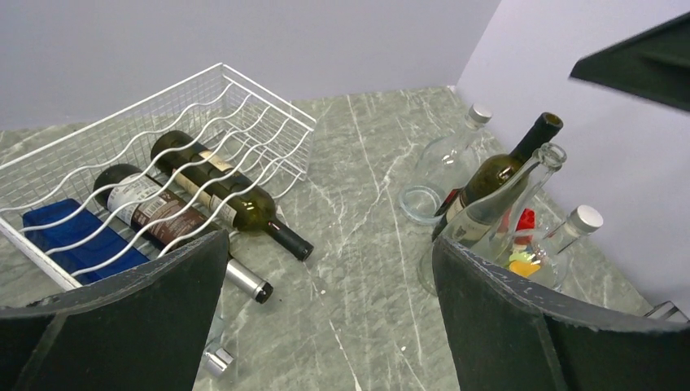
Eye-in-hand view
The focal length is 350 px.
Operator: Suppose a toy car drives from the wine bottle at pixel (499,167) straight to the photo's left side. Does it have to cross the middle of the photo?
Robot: yes
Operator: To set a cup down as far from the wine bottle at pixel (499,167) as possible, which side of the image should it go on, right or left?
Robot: left
